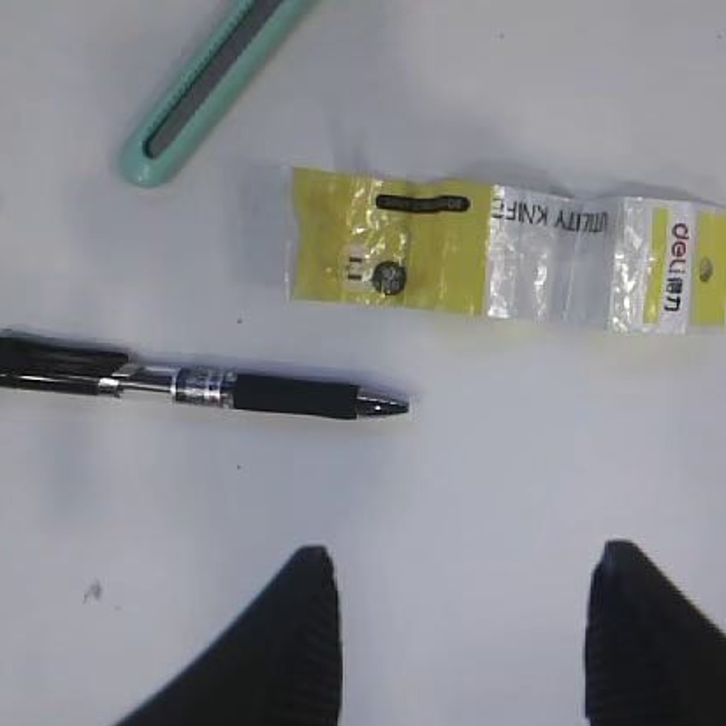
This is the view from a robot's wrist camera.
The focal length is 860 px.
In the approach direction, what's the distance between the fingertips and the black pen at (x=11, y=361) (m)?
I'd say 0.151 metres.
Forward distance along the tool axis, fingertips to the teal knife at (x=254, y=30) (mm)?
Roughly 177 millimetres ahead of the tips.
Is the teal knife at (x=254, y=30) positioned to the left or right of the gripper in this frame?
Left for the teal knife at (x=254, y=30).
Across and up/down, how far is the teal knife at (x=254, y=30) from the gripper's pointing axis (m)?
Shift 0.056 metres left and 0.064 metres up.
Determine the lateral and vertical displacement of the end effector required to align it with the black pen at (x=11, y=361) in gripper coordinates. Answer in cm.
The gripper should go 13.4 centimetres left and 3.0 centimetres down.
